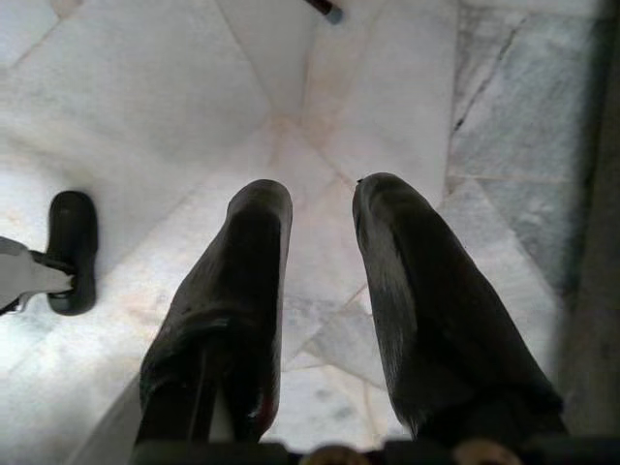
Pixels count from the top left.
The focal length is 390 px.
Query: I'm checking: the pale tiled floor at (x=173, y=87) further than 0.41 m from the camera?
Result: yes
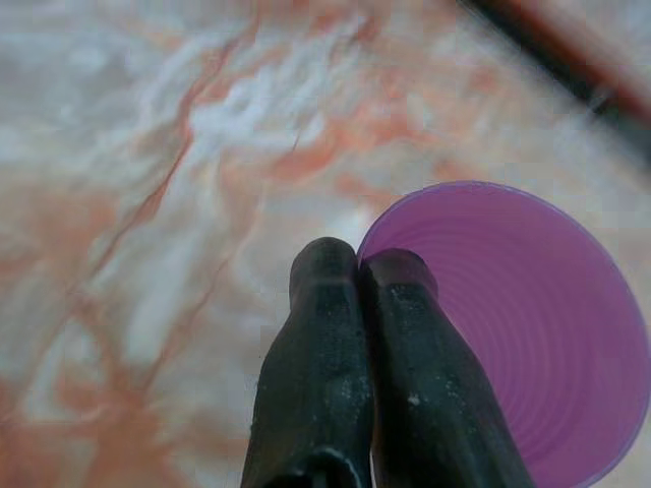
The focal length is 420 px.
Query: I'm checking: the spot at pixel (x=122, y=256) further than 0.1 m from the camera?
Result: yes
